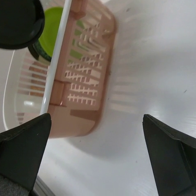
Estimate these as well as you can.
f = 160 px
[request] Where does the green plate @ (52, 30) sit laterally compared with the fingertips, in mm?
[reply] Left by 130 mm
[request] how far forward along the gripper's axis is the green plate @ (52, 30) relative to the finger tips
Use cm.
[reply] ~32.4 cm
